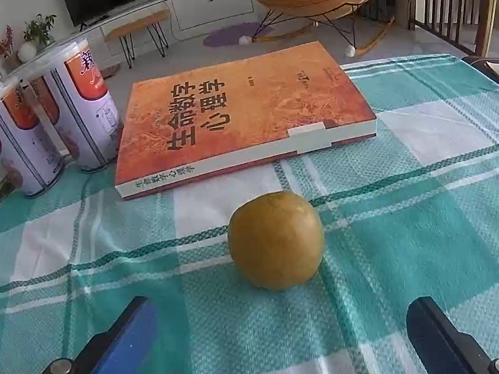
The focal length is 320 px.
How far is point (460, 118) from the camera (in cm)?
24.3
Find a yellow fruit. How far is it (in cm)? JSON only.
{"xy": [275, 239], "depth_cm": 14.3}
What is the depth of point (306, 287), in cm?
16.3
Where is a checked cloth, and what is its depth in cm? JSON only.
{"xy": [457, 217], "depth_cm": 17.7}
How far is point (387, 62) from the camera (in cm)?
32.7
